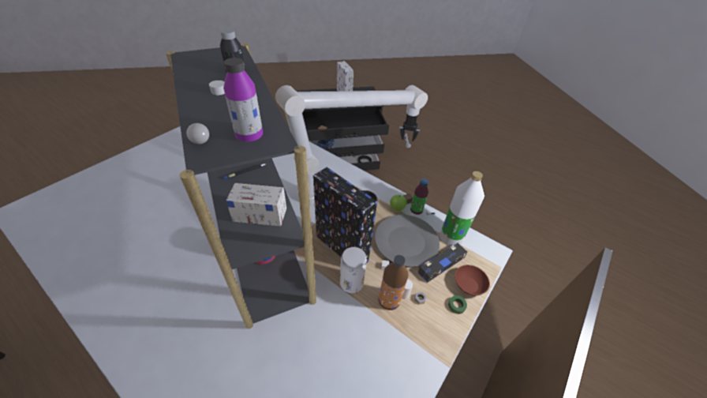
dist the spot at (x=317, y=104) to the box near (x=442, y=262) in centimetres? A rough figure will do.
=> Approximately 66 cm.
i need the depth for the box near (x=442, y=262)
Give it in centimetres. A rough figure will do.
=> Approximately 110 cm.
distance camera the jar near (x=353, y=269)
Give it in centimetres. A rough figure will do.
=> Approximately 95 cm.
What distance separates the spot at (x=442, y=302) from the camera in centimetres? A rough figure will do.
=> Approximately 104 cm.
